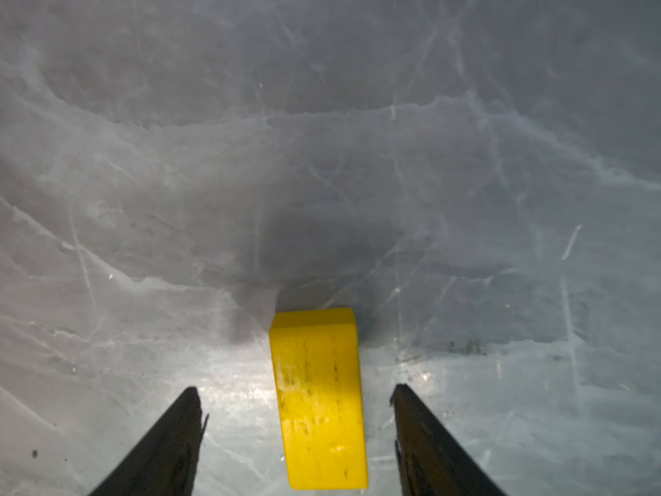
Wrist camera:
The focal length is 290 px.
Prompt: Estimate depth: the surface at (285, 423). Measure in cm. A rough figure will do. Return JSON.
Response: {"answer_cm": 10}

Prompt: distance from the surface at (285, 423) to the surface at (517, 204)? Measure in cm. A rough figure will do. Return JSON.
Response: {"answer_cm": 10}

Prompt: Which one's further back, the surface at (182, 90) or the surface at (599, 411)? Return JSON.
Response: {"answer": "surface at (599, 411)"}

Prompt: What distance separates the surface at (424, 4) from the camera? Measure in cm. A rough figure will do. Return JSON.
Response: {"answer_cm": 9}

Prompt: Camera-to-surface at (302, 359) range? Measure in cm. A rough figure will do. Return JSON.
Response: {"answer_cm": 10}

